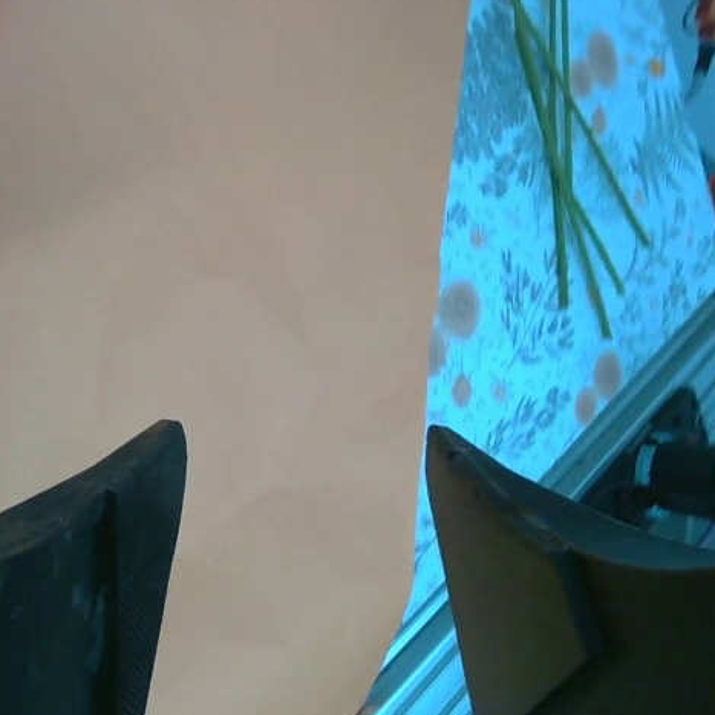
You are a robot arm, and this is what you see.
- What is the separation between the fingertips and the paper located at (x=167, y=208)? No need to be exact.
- It measures 18 cm.
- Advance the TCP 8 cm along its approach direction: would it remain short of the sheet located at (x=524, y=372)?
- Yes.
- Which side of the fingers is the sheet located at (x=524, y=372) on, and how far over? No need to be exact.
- That's 16 cm to the right.
